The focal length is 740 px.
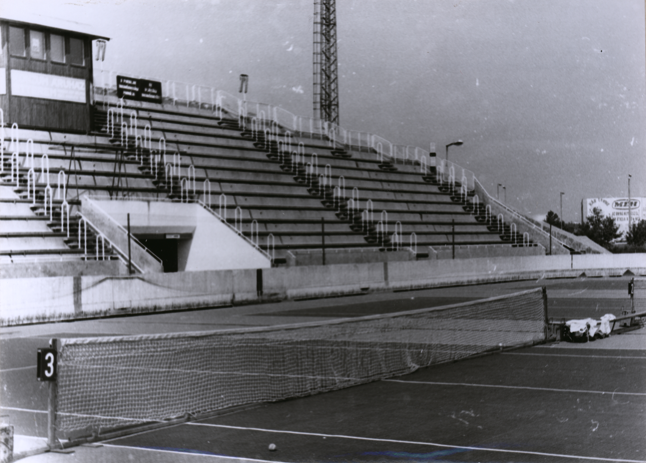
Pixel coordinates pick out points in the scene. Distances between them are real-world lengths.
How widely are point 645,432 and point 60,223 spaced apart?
2106cm

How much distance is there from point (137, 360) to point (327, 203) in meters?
26.6

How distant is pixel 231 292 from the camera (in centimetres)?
2477

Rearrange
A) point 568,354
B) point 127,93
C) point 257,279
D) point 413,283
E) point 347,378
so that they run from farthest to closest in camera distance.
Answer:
1. point 127,93
2. point 413,283
3. point 257,279
4. point 568,354
5. point 347,378

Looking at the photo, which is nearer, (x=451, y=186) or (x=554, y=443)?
(x=554, y=443)

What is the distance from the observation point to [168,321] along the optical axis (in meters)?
19.2

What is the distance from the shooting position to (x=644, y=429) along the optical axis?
7.47 metres

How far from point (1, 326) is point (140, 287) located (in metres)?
4.78

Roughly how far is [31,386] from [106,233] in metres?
15.0

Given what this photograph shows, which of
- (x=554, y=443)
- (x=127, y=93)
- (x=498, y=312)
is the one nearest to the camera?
(x=554, y=443)

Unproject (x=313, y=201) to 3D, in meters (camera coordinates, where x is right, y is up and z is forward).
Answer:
(-0.46, 1.48, 37.06)

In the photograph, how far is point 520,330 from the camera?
1533 centimetres

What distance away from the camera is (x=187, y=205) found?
28.9 meters

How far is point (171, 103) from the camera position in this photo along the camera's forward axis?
41.7 metres

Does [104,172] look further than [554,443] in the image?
Yes

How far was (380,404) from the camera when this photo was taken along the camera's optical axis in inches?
352

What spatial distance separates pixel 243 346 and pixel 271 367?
183cm

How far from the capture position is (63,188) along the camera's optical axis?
87.8ft

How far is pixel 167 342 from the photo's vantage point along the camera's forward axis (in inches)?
511

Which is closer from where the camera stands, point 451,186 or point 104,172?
point 104,172

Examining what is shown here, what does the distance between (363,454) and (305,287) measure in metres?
20.6

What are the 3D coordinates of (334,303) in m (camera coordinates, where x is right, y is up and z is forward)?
(0.37, -2.39, 24.94)

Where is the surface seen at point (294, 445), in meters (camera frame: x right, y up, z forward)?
(-0.27, -2.04, 7.12)
